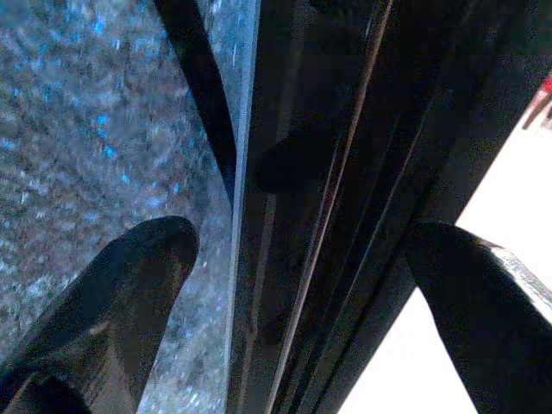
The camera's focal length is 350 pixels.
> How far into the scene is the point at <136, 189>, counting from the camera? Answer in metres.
0.106
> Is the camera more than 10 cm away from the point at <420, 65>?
no
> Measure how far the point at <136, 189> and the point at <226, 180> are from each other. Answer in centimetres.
2.8
